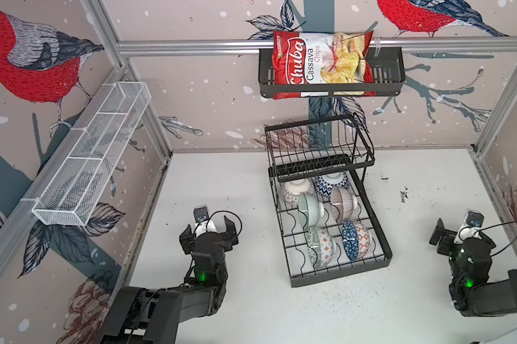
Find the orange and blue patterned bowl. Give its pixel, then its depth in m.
(325, 183), 1.048 m
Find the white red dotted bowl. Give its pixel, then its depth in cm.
(295, 189), 103.3 cm
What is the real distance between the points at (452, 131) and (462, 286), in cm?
67.0
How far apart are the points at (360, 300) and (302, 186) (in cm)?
37.3
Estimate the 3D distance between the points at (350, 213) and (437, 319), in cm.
35.9
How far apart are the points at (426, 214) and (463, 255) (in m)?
0.32
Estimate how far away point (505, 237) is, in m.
1.01
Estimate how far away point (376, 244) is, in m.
0.96
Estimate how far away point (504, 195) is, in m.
1.14
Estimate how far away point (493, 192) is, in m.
1.15
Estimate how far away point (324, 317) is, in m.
0.85
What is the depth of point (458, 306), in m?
0.70
